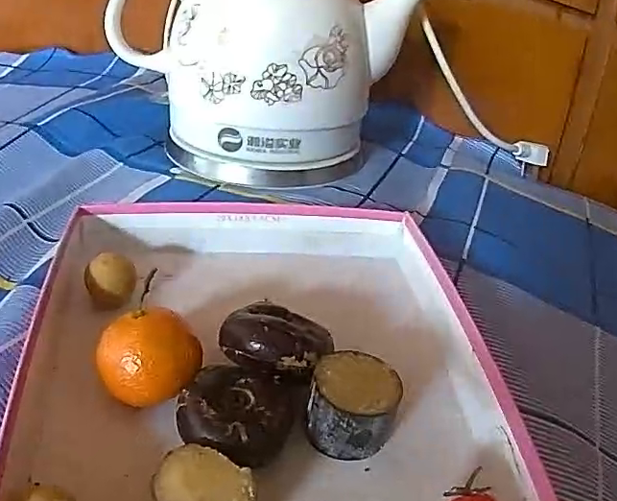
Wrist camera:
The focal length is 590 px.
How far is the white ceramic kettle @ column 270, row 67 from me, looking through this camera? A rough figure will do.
37 centimeters.
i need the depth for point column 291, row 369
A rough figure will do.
22 centimeters.
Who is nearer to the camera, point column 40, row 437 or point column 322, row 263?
Point column 40, row 437.
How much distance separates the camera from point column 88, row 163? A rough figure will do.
40 centimeters.
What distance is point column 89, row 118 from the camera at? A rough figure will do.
46 centimeters.
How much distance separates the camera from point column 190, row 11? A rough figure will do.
39 centimeters.
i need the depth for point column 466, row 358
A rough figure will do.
25 centimeters.
